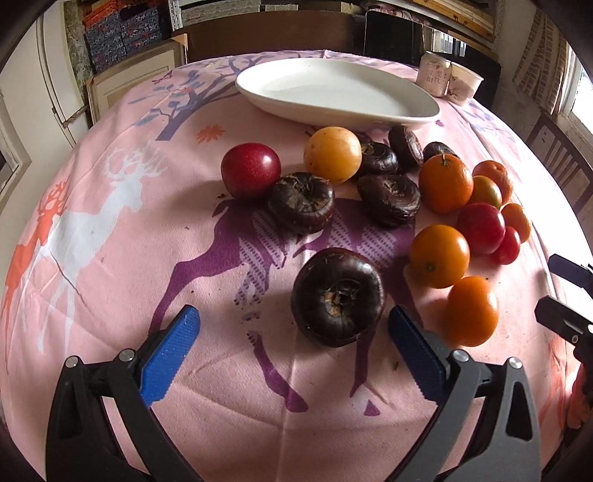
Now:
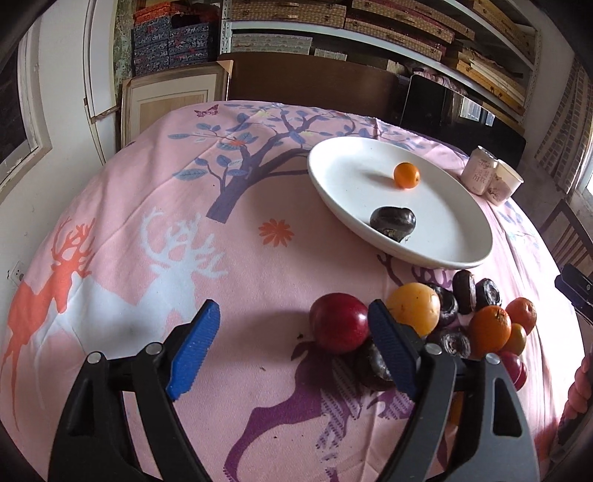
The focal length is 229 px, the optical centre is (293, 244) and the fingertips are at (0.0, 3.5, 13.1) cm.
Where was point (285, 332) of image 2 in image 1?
[208, 196]
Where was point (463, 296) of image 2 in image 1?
[403, 151]
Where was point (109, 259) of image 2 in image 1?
[80, 192]
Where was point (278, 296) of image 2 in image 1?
[206, 173]
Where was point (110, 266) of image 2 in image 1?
[81, 196]
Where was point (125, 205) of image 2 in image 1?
[93, 155]
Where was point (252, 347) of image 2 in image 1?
[180, 213]
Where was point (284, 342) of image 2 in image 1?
[207, 203]
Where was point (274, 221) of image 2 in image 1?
[208, 127]
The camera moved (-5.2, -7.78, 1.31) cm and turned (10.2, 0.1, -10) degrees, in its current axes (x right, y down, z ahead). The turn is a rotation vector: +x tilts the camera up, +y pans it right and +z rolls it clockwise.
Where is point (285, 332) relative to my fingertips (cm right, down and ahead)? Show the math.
In image 1: (208, 196)
Lens distortion: too large to triangulate
Estimated depth ≈ 14.8 cm
Right of the camera ≈ -0.5 cm
Down from the camera ≈ 6.1 cm
From the fingertips = (right, down, depth) - fingertips = (-0.5, 6.1, 14.8) - (0.0, 3.5, 13.1) = (-0.5, 2.6, 1.7) cm
Between the fingers? no
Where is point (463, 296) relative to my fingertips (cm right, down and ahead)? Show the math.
In image 1: (403, 151)
Lens distortion: too large to triangulate
Estimated depth ≈ 15.2 cm
Right of the camera ≈ 14.6 cm
Down from the camera ≈ 4.5 cm
From the fingertips = (right, down, depth) - fingertips = (14.6, 4.5, 15.2) - (0.0, 3.5, 13.1) = (14.6, 1.0, 2.1) cm
Between the fingers? no
